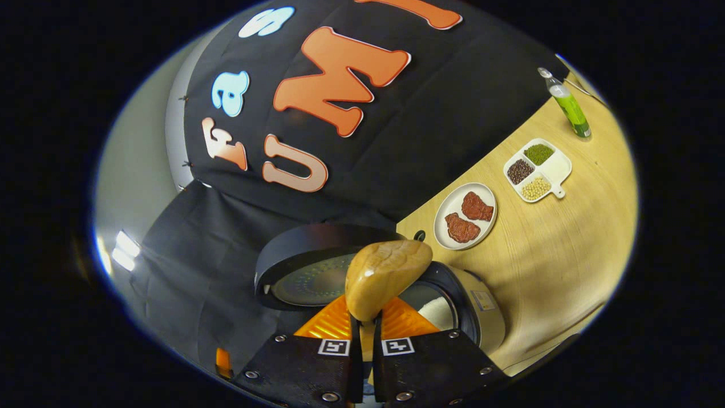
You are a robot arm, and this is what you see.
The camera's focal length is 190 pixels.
point <421, 74> depth value (centimeters)	34.7
point <323, 164> depth value (centimeters)	64.2
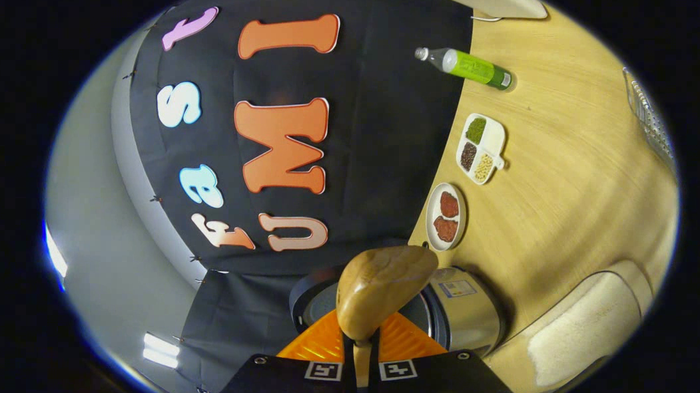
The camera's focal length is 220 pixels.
point <198, 159> depth value (centimeters)	66.4
point <371, 126> depth value (centimeters)	61.0
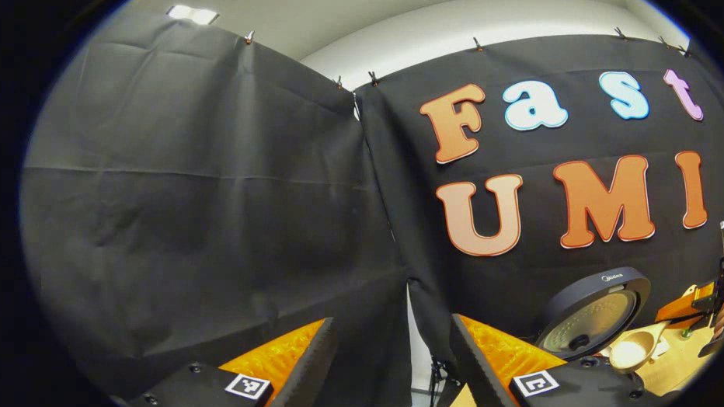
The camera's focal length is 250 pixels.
point <342, 231> depth value (centimeters)	84.7
point <200, 334> depth value (centimeters)	32.4
